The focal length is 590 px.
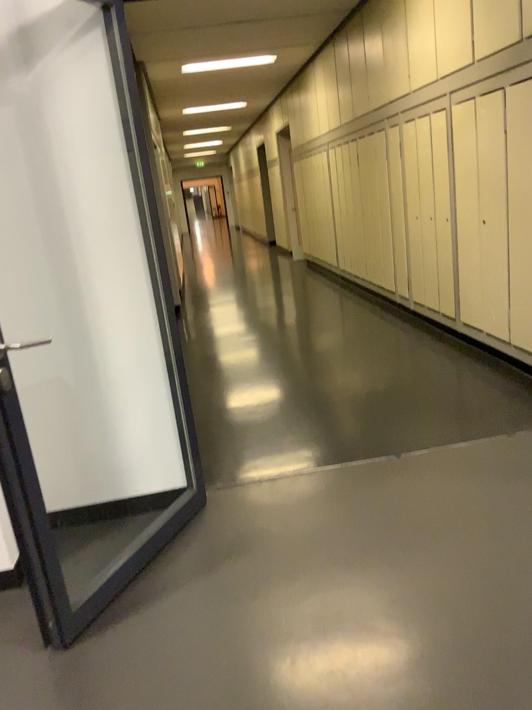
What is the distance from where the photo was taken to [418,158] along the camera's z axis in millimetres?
4754

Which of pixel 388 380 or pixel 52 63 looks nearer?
pixel 52 63

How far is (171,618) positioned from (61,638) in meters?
0.37

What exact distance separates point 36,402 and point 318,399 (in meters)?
1.95

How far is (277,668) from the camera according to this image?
5.84 feet

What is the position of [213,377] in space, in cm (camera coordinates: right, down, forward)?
(-42, 24, 477)

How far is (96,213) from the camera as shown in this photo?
8.04ft

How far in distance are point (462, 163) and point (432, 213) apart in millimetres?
630

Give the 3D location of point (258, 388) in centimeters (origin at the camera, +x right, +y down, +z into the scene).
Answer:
(-5, 31, 441)

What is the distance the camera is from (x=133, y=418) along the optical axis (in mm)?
2689

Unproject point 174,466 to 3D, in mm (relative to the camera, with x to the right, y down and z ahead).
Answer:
(-424, 557, 2766)

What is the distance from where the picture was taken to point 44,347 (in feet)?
8.43

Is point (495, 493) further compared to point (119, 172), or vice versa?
point (495, 493)

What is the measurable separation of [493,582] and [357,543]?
524mm

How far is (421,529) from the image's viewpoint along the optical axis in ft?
7.82

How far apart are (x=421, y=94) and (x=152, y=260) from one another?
3.03 metres

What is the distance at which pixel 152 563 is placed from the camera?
7.87 feet

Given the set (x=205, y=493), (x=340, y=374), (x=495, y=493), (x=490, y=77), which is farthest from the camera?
(x=340, y=374)

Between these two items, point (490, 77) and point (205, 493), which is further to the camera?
point (490, 77)

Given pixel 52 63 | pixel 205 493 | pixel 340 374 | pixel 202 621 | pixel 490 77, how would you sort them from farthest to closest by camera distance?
1. pixel 340 374
2. pixel 490 77
3. pixel 205 493
4. pixel 52 63
5. pixel 202 621

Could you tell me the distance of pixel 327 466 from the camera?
3.00 m

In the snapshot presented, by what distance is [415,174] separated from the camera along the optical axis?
4.85 metres

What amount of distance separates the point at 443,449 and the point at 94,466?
1737 millimetres
